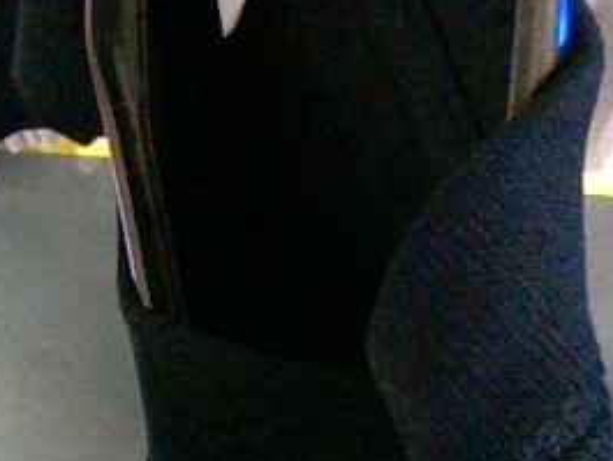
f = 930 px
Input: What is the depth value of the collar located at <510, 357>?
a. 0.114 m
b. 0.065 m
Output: b.
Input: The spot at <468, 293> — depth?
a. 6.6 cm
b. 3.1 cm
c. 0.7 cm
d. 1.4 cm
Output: a.
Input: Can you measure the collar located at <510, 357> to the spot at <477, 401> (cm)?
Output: 0.4 cm
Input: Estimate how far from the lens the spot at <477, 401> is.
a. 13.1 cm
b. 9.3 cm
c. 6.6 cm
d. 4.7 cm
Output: c.
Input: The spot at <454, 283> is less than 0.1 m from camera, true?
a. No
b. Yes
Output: b.
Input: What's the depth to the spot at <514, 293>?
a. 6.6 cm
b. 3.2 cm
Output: a.
